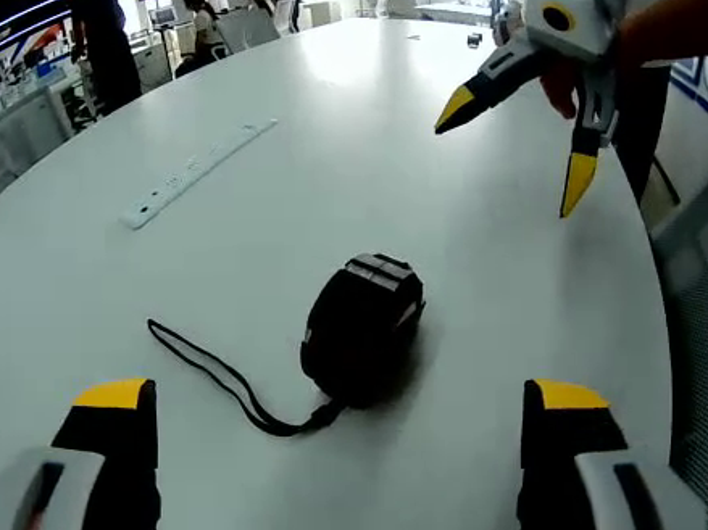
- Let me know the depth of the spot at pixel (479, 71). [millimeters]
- 248 mm, roughly.
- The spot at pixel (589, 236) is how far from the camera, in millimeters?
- It's roughly 307 mm from the lens.
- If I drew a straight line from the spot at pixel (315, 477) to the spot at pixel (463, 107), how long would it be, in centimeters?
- I get 30.1 cm.
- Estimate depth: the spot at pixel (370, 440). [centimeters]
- 19.5 cm.
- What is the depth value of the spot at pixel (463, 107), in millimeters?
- The camera is 260 mm from the spot at pixel (463, 107).
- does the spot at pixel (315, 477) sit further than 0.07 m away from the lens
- yes
